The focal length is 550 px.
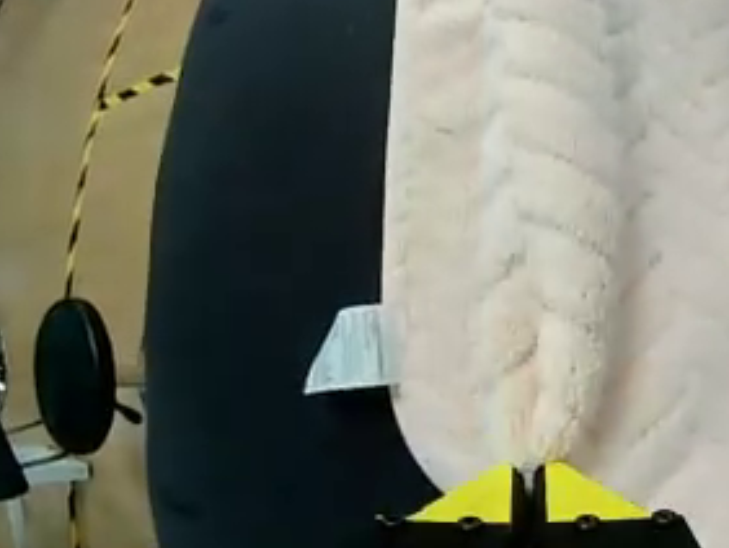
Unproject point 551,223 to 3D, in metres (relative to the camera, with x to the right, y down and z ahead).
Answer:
(0.045, -0.012, 0.127)

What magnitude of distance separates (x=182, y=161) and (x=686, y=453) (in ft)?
0.887

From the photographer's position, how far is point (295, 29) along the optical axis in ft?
0.865

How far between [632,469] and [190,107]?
10.97 inches

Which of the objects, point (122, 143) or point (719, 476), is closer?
point (719, 476)

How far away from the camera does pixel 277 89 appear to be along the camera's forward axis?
26.1 cm

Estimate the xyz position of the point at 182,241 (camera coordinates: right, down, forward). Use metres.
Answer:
(-0.096, -0.016, 0.275)

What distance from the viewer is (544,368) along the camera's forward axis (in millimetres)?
119

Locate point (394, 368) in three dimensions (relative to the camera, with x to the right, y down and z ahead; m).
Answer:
(0.010, 0.033, 0.192)

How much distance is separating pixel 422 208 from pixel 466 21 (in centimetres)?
7.9

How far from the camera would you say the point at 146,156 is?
1491 millimetres

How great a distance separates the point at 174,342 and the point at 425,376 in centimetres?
14.6

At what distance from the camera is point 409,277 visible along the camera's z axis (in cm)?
19.7

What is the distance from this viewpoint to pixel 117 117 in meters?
1.614

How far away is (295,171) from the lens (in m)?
0.245

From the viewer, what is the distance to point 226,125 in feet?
0.898

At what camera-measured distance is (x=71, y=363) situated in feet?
3.132

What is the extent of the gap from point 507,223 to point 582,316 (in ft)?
0.097

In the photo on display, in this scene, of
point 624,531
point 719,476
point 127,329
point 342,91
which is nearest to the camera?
point 624,531

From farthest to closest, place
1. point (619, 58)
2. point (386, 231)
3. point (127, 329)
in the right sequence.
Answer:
point (127, 329) → point (386, 231) → point (619, 58)

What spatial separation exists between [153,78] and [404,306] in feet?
5.369

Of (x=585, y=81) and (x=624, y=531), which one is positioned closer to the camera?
(x=624, y=531)
